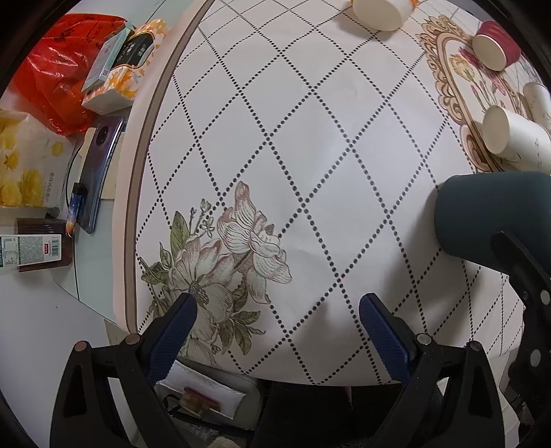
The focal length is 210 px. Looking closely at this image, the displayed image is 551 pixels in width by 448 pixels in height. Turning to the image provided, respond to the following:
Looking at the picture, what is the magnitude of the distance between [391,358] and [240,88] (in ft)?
0.75

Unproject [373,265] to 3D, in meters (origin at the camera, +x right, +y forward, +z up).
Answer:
(0.074, 0.148, -0.024)

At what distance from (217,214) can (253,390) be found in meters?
0.54

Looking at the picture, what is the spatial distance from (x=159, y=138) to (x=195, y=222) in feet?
0.33

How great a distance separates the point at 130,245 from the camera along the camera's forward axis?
0.18 m

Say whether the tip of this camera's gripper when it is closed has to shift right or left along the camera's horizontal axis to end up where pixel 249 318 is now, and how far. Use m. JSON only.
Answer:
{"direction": "left", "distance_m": 0.022}

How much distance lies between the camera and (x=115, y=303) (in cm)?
19.1

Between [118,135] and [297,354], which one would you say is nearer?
[297,354]

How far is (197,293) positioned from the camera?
17.2cm

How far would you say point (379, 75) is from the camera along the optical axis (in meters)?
0.14

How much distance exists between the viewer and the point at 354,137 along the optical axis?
148 millimetres

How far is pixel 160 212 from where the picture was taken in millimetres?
178

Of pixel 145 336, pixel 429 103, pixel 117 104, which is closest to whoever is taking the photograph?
pixel 145 336

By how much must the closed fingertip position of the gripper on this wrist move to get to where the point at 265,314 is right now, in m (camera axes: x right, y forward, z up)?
(-0.009, 0.032, -0.030)

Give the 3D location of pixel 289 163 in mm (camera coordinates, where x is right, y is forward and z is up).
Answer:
(10, 157, 54)

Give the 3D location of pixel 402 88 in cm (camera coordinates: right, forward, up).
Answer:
(11.8, 13.8, 13.6)

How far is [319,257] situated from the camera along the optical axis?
15.5cm

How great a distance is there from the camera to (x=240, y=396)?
0.45 metres

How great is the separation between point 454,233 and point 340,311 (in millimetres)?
106

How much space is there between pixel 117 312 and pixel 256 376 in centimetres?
18.1

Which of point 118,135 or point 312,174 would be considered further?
point 118,135

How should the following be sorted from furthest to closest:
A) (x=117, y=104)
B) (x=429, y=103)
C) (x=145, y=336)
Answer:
(x=117, y=104) > (x=429, y=103) > (x=145, y=336)

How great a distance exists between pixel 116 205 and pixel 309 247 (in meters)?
0.21

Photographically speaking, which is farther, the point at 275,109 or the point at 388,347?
the point at 275,109

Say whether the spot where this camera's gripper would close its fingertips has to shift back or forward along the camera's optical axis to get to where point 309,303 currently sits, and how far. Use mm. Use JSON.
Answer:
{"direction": "forward", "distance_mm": 26}

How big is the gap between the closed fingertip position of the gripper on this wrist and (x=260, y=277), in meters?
0.03

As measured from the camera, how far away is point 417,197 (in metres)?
0.14
